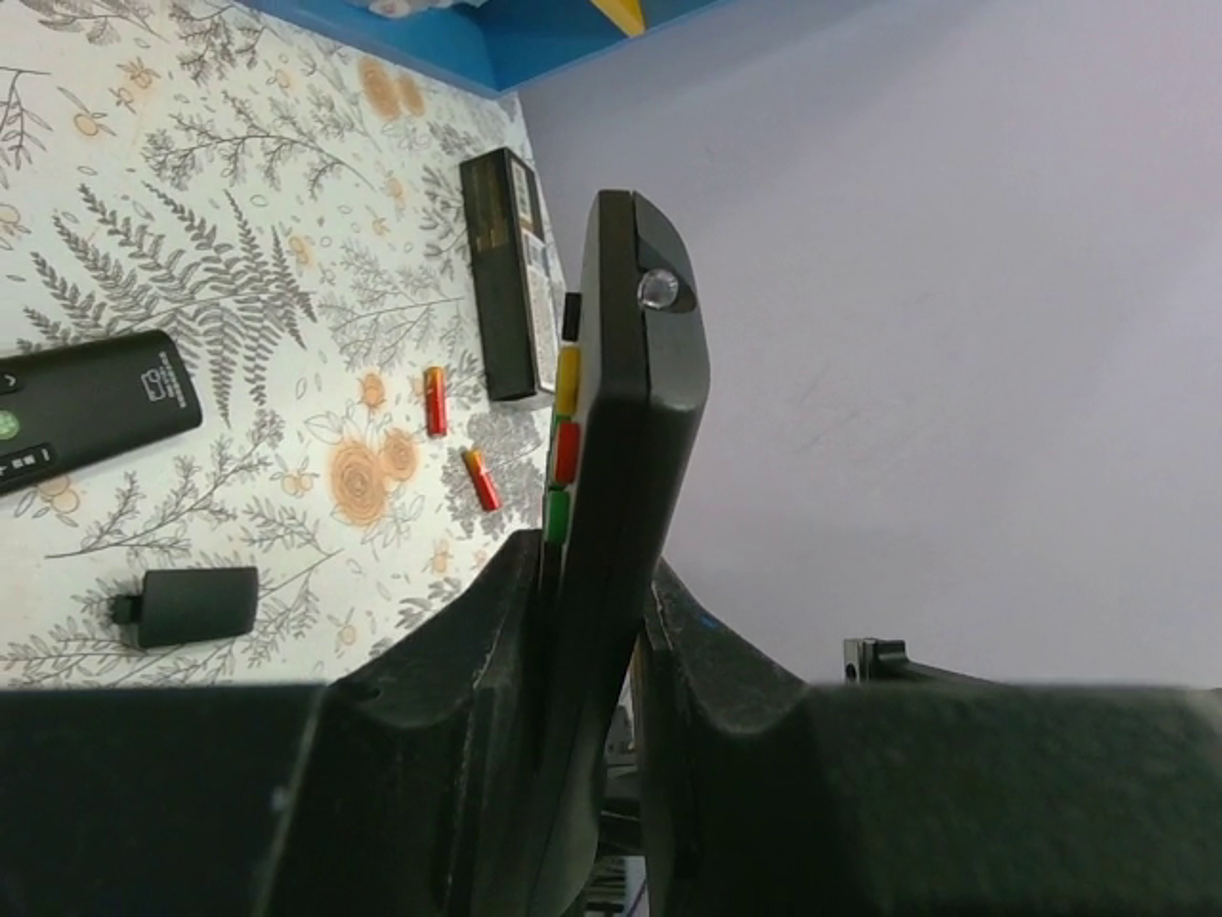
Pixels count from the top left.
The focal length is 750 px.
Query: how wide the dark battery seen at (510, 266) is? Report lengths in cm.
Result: 6
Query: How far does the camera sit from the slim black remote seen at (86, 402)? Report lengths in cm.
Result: 24
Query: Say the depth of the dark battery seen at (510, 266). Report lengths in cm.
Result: 54
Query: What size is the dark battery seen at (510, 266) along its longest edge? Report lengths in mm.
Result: 191
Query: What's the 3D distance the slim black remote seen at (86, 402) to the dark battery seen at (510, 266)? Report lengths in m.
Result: 0.33
